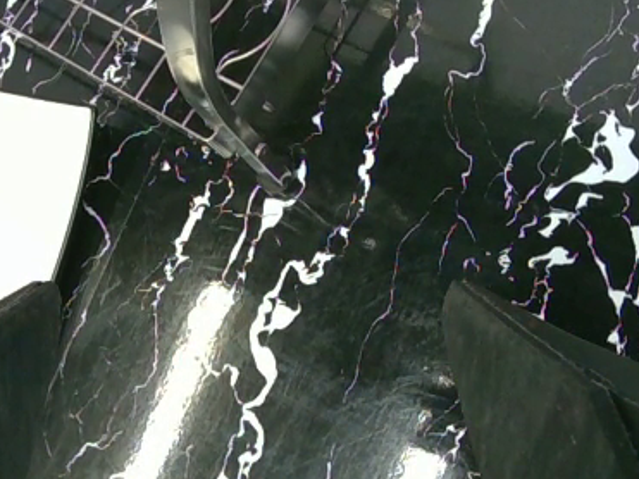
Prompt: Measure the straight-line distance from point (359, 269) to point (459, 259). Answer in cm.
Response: 5.5 cm.

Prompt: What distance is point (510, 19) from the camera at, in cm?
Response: 39.5 cm.

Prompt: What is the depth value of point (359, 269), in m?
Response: 0.387 m.

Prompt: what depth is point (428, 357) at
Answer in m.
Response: 0.370 m.

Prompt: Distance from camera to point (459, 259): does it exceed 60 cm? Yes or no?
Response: No.

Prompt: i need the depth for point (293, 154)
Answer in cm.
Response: 40.9 cm.

